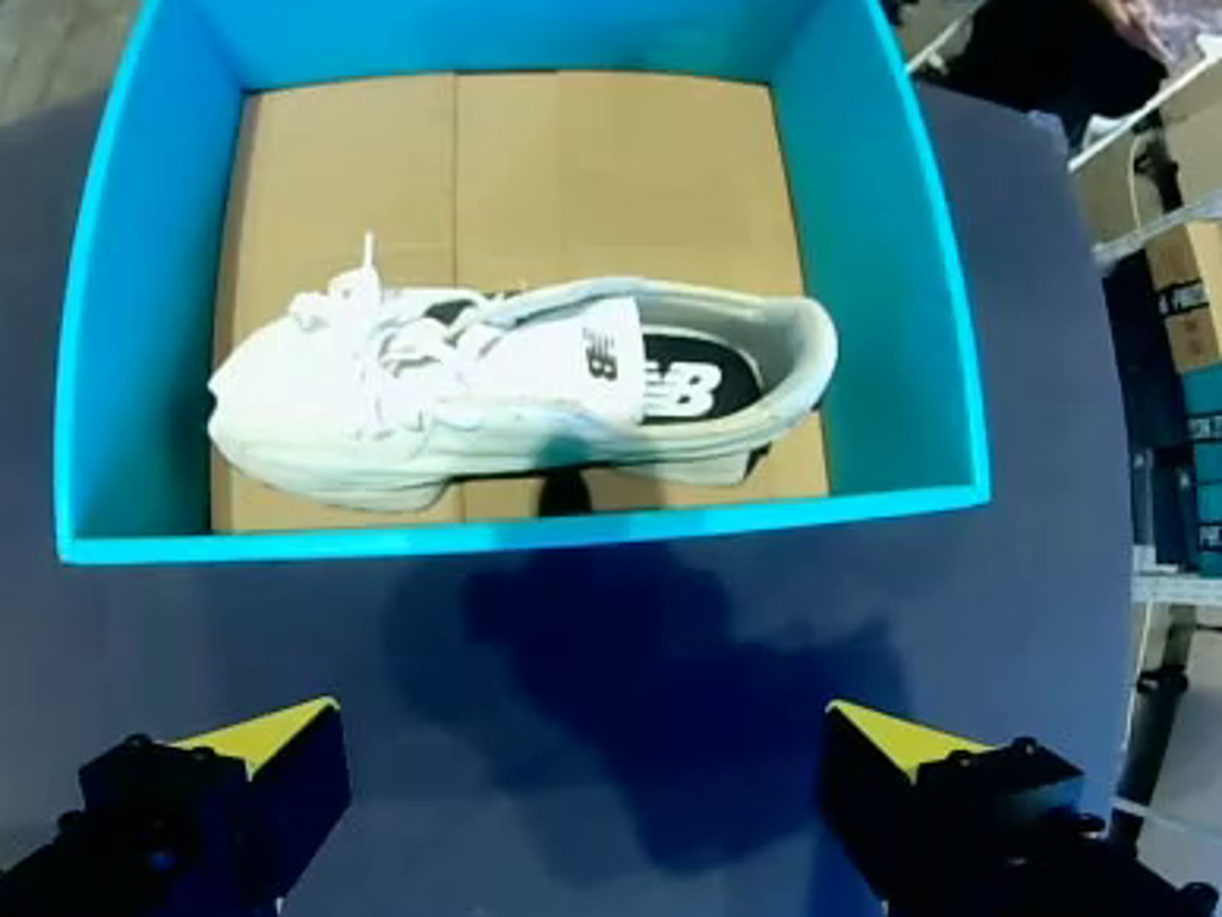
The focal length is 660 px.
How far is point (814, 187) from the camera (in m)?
0.356
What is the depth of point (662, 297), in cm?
28.2
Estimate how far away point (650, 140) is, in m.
0.378
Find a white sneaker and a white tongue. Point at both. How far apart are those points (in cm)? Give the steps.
White sneaker: pixel (370, 398), depth ≈ 26.1 cm
White tongue: pixel (581, 357), depth ≈ 25.6 cm
Gap across the image ≈ 8.8 cm
Depth gap = 26.1 - 25.6 = 0.5 cm
Straight-line distance = √(gap across the image² + depth gap²) = √(8.8² + 0.5²) = 8.8 cm
